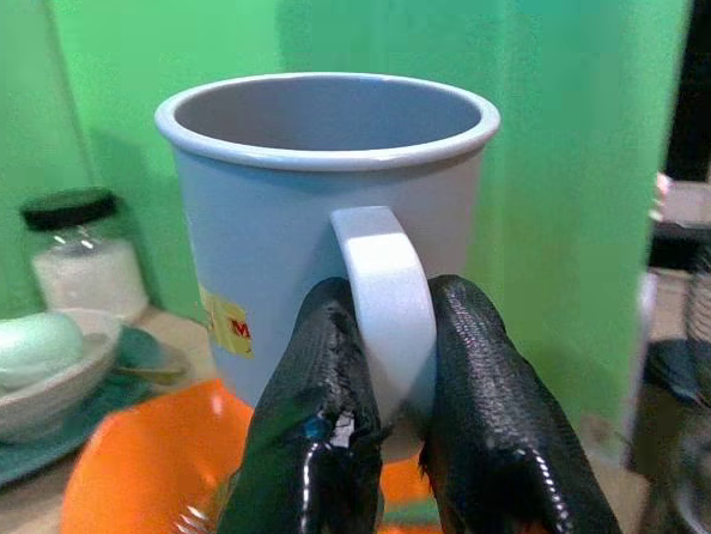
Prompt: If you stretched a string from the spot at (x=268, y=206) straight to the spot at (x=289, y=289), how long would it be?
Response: The estimated distance from the spot at (x=289, y=289) to the spot at (x=268, y=206) is 2.0 cm.

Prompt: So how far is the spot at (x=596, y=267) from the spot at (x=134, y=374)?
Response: The distance separating the spot at (x=596, y=267) and the spot at (x=134, y=374) is roughly 35.6 cm.

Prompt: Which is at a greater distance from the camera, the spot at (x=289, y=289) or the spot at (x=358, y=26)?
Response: Ranking the spot at (x=289, y=289) and the spot at (x=358, y=26) by depth, the farther comes out as the spot at (x=358, y=26).

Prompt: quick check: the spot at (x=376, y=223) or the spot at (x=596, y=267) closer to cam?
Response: Comparing the spot at (x=376, y=223) and the spot at (x=596, y=267), the smaller distance from the camera belongs to the spot at (x=376, y=223).

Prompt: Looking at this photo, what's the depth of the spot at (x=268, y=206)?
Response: The distance between the lens and the spot at (x=268, y=206) is 9.8 cm.

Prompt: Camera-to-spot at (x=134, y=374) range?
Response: The range from the camera to the spot at (x=134, y=374) is 40.3 cm.

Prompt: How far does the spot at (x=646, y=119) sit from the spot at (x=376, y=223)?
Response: The spot at (x=376, y=223) and the spot at (x=646, y=119) sit about 22.3 cm from each other.

